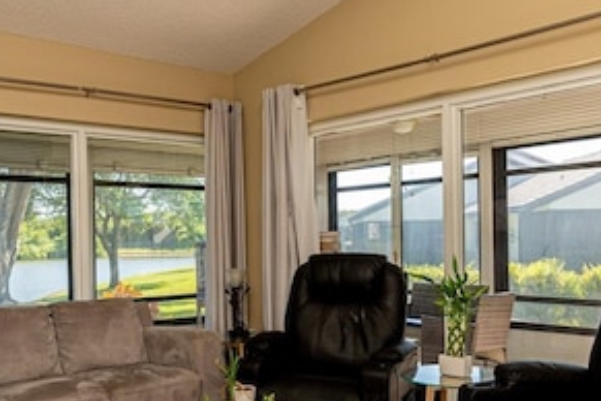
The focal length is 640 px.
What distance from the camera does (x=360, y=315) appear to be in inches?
146

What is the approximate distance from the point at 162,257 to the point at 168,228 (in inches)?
8.9

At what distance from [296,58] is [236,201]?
1157 mm

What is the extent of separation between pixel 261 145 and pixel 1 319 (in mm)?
2319

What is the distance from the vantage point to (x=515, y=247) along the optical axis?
3796 millimetres

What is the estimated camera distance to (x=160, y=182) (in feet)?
15.9

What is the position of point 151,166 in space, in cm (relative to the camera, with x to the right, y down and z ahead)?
(-112, -25, 480)

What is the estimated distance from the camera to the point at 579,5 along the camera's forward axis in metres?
3.38

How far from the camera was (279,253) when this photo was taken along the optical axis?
15.0 feet

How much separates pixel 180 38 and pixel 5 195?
159 centimetres

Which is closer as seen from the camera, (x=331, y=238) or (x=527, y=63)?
(x=527, y=63)

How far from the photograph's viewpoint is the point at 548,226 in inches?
145

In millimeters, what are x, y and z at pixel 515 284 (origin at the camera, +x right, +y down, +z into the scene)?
(1240, 494, 3808)

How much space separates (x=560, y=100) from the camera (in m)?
3.59

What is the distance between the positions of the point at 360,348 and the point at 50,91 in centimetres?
258

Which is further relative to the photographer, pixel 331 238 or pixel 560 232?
pixel 331 238

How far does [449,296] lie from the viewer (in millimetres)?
3172

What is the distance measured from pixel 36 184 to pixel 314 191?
193cm

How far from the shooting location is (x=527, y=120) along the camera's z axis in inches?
147

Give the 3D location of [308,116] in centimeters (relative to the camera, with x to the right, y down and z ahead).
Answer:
(5, -59, 469)

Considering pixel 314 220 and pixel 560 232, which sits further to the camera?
pixel 314 220
